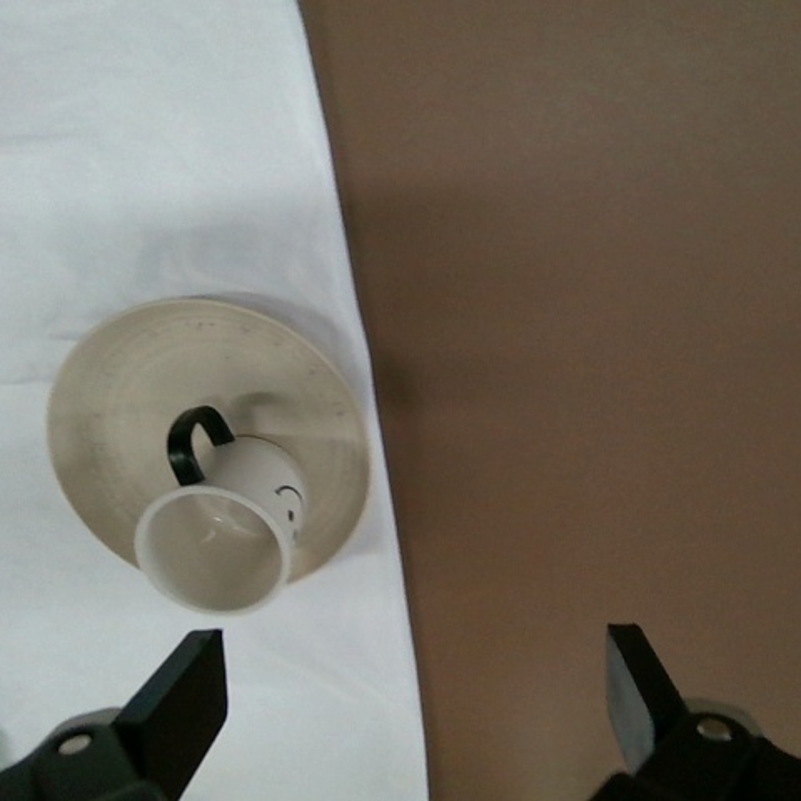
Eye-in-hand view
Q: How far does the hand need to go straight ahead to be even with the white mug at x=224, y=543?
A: 12in from the fingertips.
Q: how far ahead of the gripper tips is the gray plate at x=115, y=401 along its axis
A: 12in more.
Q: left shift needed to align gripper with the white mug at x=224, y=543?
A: yes
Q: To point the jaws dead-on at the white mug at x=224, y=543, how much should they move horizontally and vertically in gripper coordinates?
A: You'd move 6in left and 3in down.
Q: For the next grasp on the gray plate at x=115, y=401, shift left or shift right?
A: For the gray plate at x=115, y=401, it's left.
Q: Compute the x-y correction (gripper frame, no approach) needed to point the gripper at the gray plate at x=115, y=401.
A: Move 9in left and 1in up.
